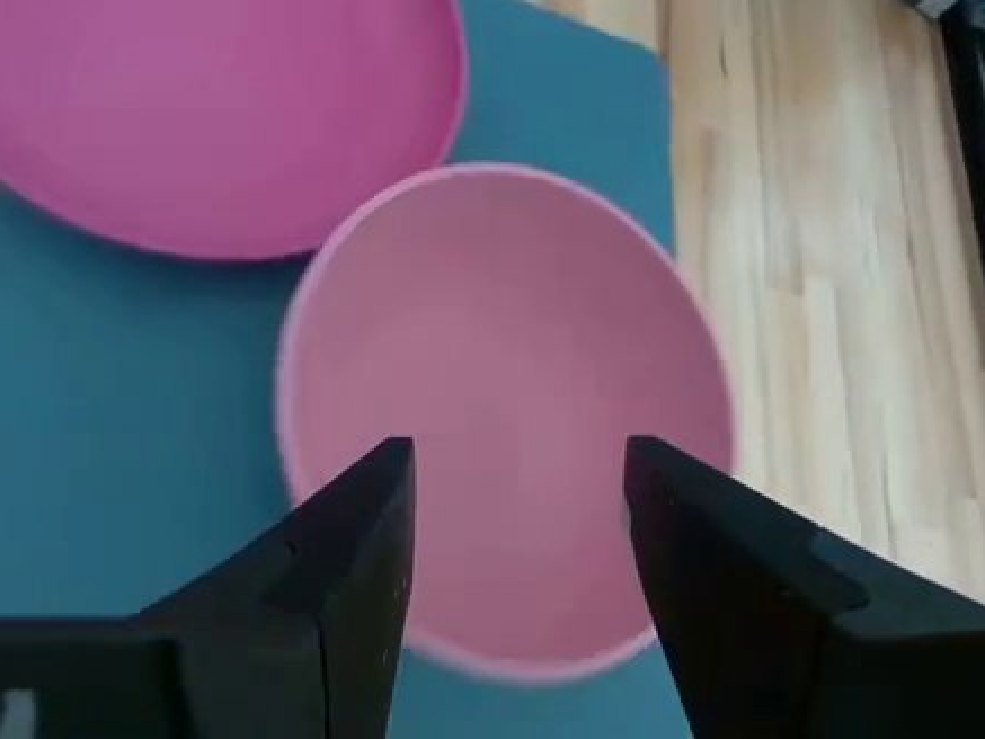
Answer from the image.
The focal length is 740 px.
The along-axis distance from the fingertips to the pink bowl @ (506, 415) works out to 13.7cm.
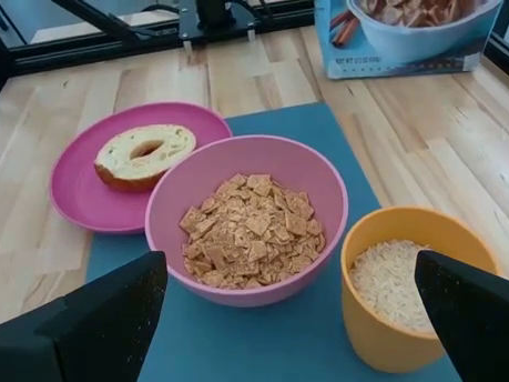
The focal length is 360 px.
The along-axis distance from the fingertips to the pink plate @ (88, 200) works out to 25.4cm.
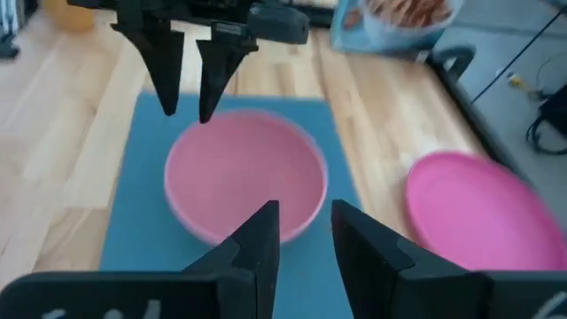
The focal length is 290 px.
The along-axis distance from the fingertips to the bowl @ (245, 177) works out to 18.6cm.
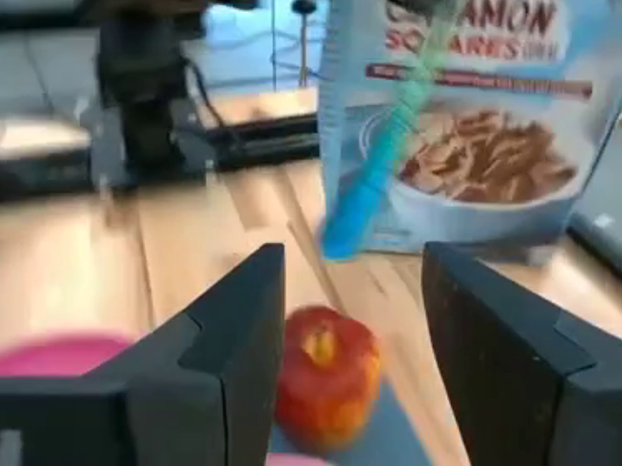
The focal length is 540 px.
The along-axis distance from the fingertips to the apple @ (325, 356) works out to 14.8cm.
